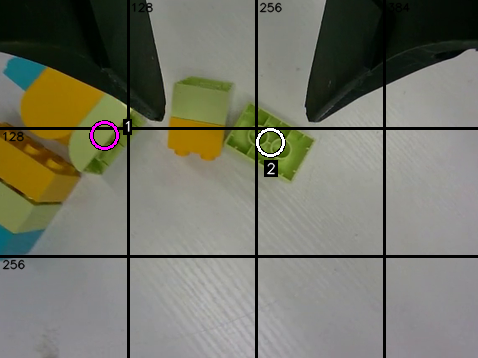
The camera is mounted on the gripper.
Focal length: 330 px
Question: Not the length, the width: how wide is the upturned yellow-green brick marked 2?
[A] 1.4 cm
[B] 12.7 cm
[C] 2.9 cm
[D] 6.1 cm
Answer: C

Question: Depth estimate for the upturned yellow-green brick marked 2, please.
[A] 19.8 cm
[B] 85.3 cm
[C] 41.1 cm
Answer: A

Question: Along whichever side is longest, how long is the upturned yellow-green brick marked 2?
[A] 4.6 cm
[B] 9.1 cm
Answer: A

